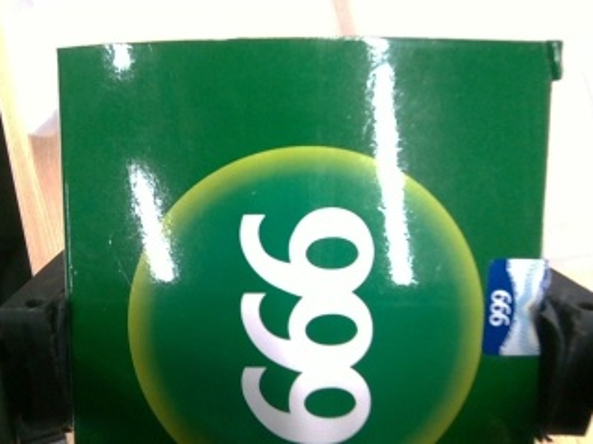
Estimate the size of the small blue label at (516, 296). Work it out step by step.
Real size ≈ 1.6 cm
Opposite edges: (512, 354), (519, 260)
Apparent size = √((519 − 512)² + (354 − 260)²) = 94 px
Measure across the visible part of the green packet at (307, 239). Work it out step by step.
Real size ≈ 7.7 cm
Opposite edges: (68, 241), (540, 239)
Apparent size = √((540 − 68)² + (241 − 239)²) = 472 px
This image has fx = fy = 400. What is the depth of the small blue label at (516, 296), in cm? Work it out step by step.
Distance from the camera = focal length × real size / apparent size = 400 × 1.6 / 94 = 6.8 cm
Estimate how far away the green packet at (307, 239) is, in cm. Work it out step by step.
Distance from the camera = focal length × real size / apparent size = 400 × 7.7 / 472 = 6.5 cm
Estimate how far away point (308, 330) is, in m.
0.065
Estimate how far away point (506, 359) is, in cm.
6.8
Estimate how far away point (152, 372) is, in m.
0.067
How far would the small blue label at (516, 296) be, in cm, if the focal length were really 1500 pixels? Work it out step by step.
Distance from the camera = focal length × real size / apparent size = 1500 × 1.6 / 94 = 25.5 cm
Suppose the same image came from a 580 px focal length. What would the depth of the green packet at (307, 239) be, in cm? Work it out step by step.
Distance from the camera = focal length × real size / apparent size = 580 × 7.7 / 472 = 9.5 cm
